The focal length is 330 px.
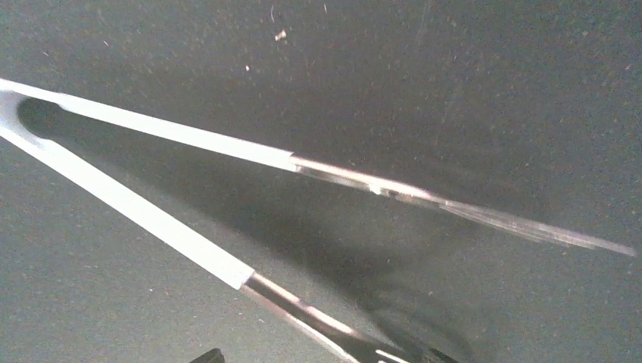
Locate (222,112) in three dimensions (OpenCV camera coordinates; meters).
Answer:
(-0.041, -0.030, 0.141)

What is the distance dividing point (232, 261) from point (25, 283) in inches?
3.79

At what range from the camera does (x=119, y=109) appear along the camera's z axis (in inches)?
5.64

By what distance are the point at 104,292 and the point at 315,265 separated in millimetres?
95

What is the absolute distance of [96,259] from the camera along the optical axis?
0.145 meters

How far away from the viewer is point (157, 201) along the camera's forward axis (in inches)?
5.64

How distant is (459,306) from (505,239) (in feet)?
0.113

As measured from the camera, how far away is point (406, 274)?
0.457 ft

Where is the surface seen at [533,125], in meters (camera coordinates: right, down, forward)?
(0.090, -0.024, 0.135)

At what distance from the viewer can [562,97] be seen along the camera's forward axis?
0.135m

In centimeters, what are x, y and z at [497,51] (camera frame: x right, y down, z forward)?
(7.5, -5.5, 13.5)

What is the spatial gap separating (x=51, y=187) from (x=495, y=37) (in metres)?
0.204

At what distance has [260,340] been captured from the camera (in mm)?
143

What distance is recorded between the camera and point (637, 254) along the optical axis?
0.134 m

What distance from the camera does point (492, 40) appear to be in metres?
0.135

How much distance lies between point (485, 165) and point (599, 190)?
0.048 metres

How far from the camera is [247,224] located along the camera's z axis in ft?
0.465

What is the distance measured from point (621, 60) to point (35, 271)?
26.9 cm
